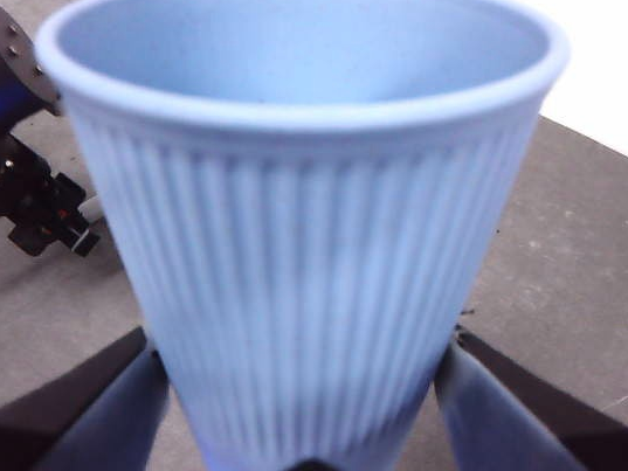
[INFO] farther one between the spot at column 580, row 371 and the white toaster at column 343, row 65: can't see any white toaster
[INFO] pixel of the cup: column 306, row 229
